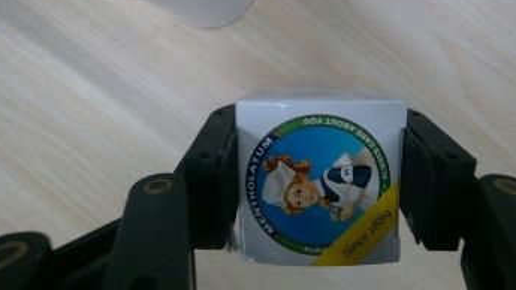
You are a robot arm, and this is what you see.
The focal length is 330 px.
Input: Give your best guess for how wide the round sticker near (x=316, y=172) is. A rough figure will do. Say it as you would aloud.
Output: Four centimetres.
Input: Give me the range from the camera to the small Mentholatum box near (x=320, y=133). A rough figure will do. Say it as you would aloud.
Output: Eight centimetres.
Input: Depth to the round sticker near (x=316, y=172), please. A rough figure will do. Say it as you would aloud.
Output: Eight centimetres.
